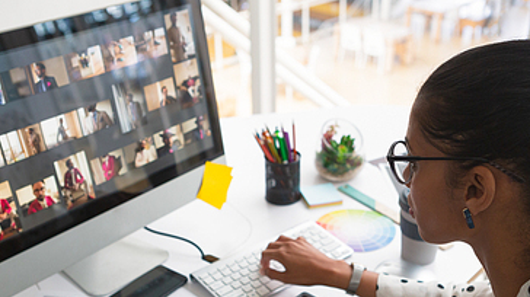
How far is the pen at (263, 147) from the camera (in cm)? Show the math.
Edges: (256, 132), (273, 163)
Actual size across the view ≈ 8.4 cm
Size in pixels = √((273 - 256)² + (163 - 132)²) = 35 px
Focal length ≈ 550 px
Distance from the camera = focal length · actual size / size in pixels = 550 · 8.4 / 35 = 132.0 cm
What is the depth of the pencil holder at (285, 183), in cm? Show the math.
Edges: (296, 154), (296, 201)
Actual size across the view ≈ 11.4 cm
Size in pixels = 201 - 154 = 47 px
Distance from the camera = focal length · actual size / size in pixels = 550 · 11.4 / 47 = 133.4 cm
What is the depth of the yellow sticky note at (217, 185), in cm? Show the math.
Edges: (222, 164), (211, 206)
Actual size across the view ≈ 9.3 cm
Size in pixels = √((222 - 211)² + (206 - 164)²) = 43 px
Distance from the camera = focal length · actual size / size in pixels = 550 · 9.3 / 43 = 119.0 cm
